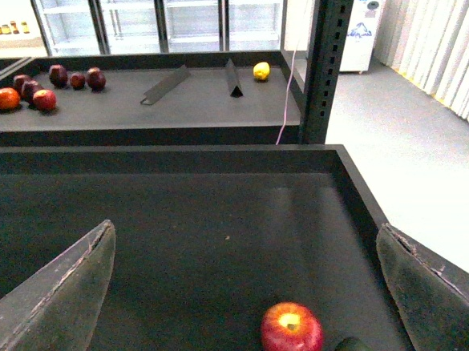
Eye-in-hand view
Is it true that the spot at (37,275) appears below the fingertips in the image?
Yes.
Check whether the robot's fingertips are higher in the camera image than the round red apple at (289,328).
Yes.
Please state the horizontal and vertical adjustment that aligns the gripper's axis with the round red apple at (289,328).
0.083 meters right, 0.326 meters down.
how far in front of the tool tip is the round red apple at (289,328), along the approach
About 0.174 meters.
